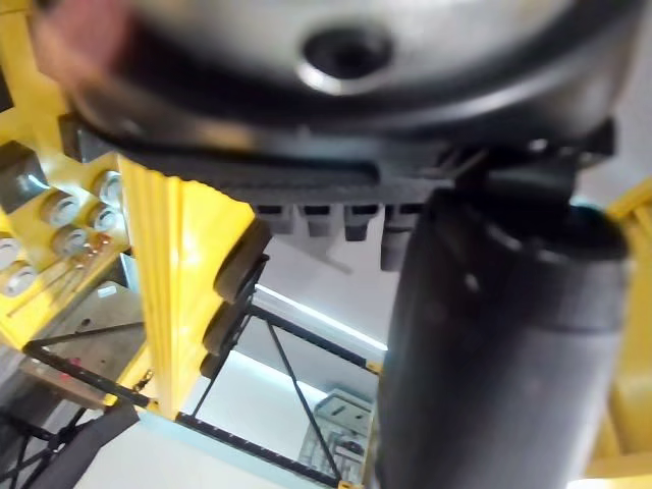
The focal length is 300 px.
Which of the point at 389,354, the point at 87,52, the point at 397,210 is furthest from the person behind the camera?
the point at 397,210

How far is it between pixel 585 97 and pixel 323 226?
81 mm

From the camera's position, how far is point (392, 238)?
0.118 metres

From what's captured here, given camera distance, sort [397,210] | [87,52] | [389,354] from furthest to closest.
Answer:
[397,210] → [389,354] → [87,52]

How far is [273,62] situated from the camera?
45 mm

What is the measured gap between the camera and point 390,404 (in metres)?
0.066

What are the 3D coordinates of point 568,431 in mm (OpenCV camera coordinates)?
(35, 26, 48)

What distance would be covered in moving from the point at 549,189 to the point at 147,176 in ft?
0.861

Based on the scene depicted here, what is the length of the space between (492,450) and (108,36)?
0.085 metres

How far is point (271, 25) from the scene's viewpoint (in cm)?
4.1

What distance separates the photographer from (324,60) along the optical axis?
0.046 metres

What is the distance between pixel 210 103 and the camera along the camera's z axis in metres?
0.049

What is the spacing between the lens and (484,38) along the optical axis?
0.141 ft

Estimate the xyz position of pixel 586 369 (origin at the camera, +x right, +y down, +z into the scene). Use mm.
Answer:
(35, 15, 44)

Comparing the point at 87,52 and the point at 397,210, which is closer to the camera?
the point at 87,52

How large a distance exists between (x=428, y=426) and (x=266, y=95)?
0.063m

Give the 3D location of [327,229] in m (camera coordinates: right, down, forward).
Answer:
(-0.006, -0.013, 0.123)

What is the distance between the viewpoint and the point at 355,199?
0.248 ft

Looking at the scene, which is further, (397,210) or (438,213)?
(397,210)

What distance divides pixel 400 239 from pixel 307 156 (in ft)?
0.222

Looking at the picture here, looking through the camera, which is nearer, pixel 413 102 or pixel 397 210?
pixel 413 102

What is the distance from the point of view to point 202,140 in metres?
0.053

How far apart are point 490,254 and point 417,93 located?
27mm
